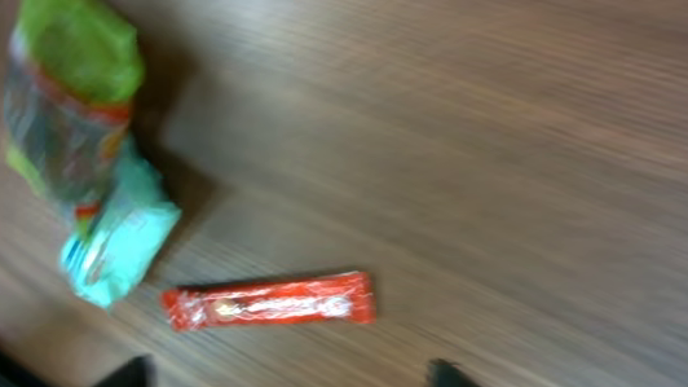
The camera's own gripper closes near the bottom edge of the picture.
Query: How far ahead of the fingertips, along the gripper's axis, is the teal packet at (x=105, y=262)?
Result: 0.179 m forward.
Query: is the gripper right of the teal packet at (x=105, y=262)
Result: Yes.
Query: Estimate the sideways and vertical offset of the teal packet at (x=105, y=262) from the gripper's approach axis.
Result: 0.128 m left and 0.073 m down.
